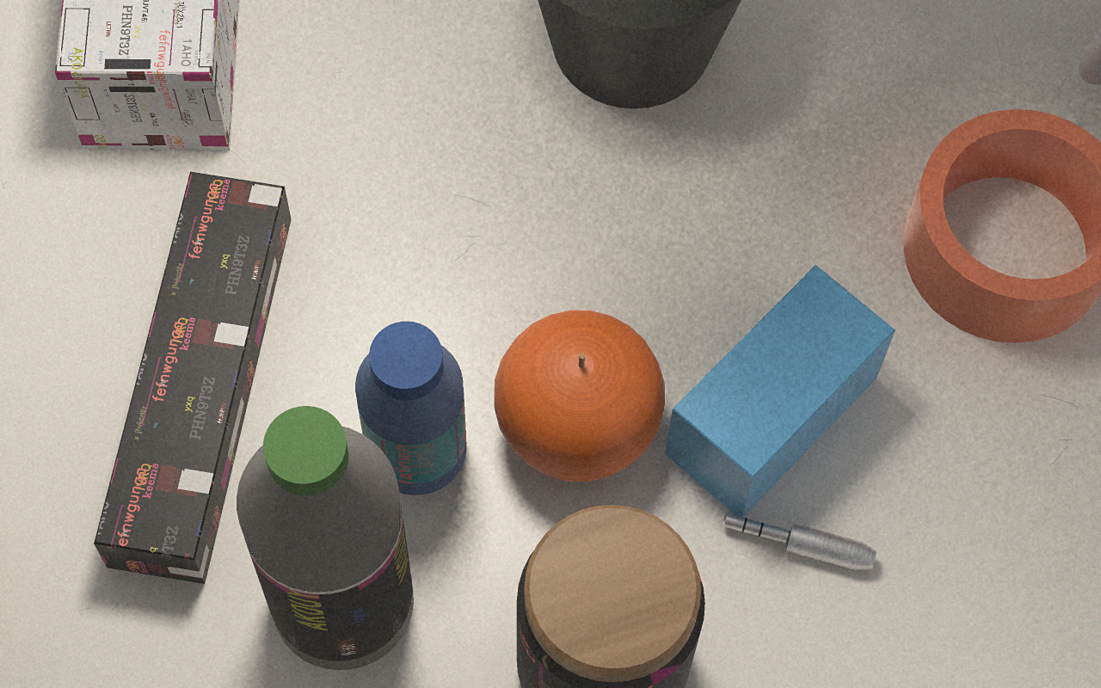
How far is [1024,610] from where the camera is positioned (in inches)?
39.12

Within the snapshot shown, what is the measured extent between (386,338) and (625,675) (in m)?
0.171

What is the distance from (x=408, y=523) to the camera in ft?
3.299

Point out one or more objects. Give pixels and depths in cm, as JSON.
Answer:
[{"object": "plug", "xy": [810, 543], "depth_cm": 99.1}]

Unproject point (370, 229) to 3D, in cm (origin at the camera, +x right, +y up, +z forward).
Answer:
(-8.5, 5.4, 106.3)

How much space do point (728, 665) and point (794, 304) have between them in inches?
6.32

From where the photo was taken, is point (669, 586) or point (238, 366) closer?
point (669, 586)

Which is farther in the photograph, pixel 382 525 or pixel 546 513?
pixel 546 513

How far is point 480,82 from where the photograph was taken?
109.5 centimetres

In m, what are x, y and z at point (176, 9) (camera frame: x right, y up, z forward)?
(-0.170, 0.152, 1.023)

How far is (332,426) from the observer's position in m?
0.815

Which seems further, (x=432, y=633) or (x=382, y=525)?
(x=432, y=633)

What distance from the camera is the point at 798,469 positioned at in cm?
101.8

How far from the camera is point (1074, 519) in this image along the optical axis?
1.011 meters

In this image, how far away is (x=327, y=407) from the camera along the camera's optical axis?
1.027 metres

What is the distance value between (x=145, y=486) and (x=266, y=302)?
109mm

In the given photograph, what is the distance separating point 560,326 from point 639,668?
0.568 feet

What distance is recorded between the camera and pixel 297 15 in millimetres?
1108
